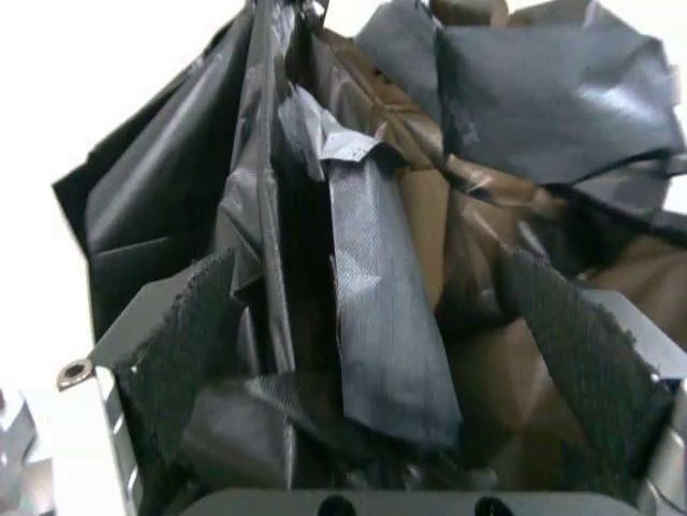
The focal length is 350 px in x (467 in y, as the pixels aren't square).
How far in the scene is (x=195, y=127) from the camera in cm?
21.8

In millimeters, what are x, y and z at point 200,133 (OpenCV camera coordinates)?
(-89, -61, 220)

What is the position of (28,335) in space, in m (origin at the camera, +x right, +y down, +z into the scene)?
(-0.179, 0.031, 0.199)

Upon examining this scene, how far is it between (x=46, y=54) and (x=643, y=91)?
278 mm

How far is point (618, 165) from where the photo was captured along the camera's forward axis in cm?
12.8

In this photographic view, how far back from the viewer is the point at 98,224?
0.623 feet

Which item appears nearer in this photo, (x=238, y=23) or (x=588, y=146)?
(x=588, y=146)

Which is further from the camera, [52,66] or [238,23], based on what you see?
[238,23]

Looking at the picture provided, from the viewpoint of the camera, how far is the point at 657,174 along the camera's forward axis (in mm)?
128

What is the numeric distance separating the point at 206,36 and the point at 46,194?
0.126 metres

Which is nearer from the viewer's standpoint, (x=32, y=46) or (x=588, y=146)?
(x=588, y=146)

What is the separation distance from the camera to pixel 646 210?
128 mm

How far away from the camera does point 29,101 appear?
0.184 m

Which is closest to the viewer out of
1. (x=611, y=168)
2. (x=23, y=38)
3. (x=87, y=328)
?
(x=611, y=168)

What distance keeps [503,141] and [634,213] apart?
0.170 ft

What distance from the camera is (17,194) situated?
0.611ft

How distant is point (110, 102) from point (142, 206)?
0.180 ft

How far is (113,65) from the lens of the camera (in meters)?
0.208

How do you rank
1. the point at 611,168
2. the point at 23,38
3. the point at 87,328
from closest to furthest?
the point at 611,168 < the point at 23,38 < the point at 87,328

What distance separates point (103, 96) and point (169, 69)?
0.043 metres

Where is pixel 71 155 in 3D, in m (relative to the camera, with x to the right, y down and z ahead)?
(-0.156, -0.047, 0.200)

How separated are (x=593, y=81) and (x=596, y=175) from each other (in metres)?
0.026

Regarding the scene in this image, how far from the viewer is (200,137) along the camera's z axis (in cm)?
22.1
